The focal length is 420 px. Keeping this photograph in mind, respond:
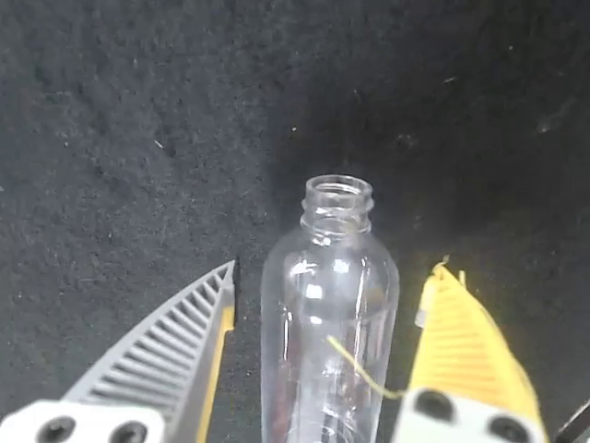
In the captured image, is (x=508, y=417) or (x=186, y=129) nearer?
(x=508, y=417)

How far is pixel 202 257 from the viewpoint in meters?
0.161

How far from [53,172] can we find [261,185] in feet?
0.261

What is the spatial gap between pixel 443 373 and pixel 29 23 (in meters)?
0.160

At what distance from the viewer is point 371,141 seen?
135mm

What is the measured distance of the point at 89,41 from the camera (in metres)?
0.137

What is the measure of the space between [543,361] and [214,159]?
0.139 metres

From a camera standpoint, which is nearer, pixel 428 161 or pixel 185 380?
pixel 185 380

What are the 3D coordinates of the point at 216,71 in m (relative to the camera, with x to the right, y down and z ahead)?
(-0.022, -0.046, 0.135)

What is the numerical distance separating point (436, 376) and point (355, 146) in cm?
7.4

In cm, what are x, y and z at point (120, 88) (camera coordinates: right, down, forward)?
(-5.5, -4.3, 14.1)

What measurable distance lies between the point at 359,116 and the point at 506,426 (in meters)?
0.092

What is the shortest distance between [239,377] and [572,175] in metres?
0.144

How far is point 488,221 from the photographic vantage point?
0.138 meters

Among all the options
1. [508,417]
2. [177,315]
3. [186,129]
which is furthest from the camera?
[186,129]

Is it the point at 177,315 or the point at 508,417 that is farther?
the point at 177,315

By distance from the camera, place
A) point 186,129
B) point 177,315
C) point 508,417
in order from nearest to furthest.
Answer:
point 508,417 → point 177,315 → point 186,129

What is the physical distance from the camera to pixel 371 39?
124 millimetres

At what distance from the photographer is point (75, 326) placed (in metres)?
0.183

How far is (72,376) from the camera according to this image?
195 millimetres

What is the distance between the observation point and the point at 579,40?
0.377ft

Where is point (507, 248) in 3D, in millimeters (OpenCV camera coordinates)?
(74, 11, 140)

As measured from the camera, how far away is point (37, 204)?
163mm
